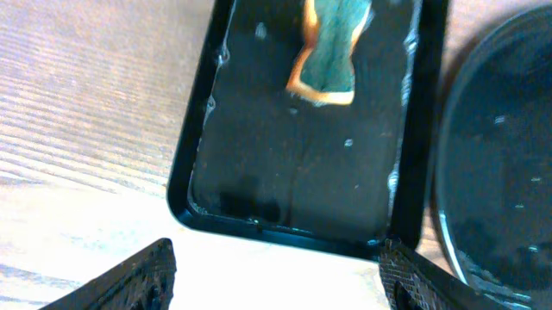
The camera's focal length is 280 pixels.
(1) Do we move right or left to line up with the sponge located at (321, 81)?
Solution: Right.
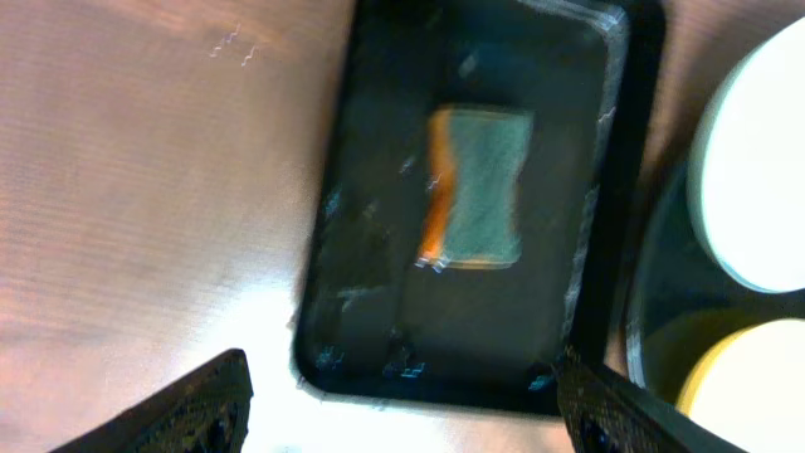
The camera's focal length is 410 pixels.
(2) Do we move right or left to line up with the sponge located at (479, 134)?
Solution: Right.
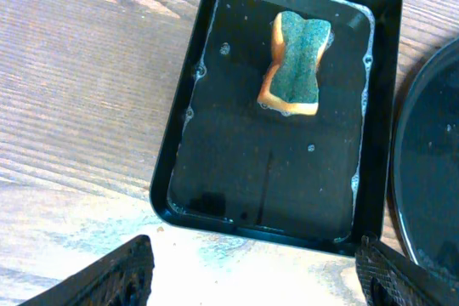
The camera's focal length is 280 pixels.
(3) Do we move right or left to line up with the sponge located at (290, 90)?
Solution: Right.
